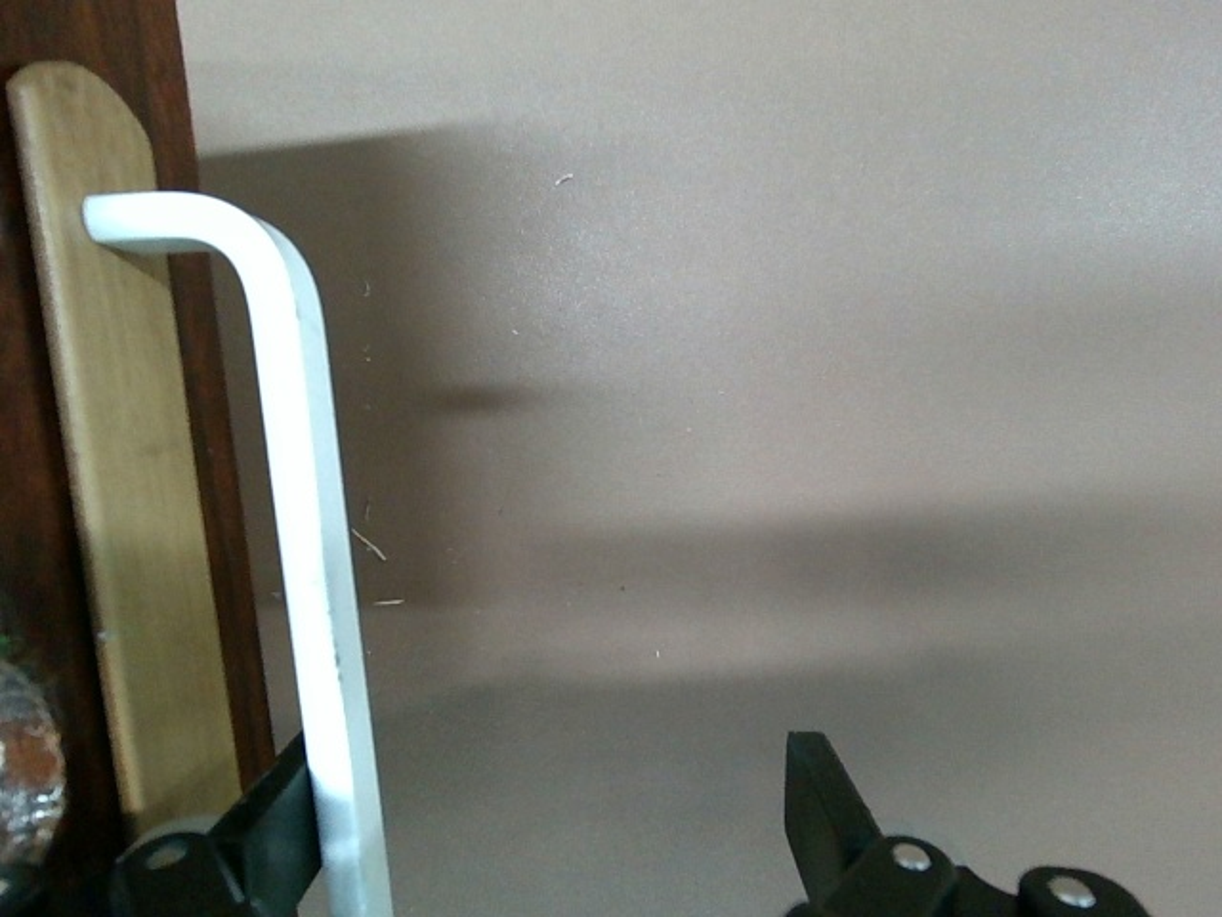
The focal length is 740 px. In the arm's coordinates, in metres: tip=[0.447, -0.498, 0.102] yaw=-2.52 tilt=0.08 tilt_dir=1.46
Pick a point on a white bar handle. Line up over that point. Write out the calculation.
White bar handle: pixel (149, 220)
Spot straight below the gripper: (606, 587)
Error right in the image ≈ -0.063 m
Error up in the image ≈ 0.110 m
Image right, in the arm's axes = (cos(yaw), sin(yaw)) = (cos(-2.52), sin(-2.52)) = (-0.813, -0.582)
Image up, in the arm's axes = (-sin(yaw), cos(yaw)) = (0.582, -0.813)
Move = error right * image right + error up * image up = -0.063 * (-0.813, -0.582) + 0.110 * (0.582, -0.813) = (0.115, -0.053) m
Goal = tip + move = (0.447, -0.498) + (0.115, -0.053) = (0.562, -0.551) m
Length of the move = sqrt(0.115^2 + (-0.053)^2) = 0.127 m
Lined up before the move (within 0.02 m)? 0.127 >= 0.02, so no
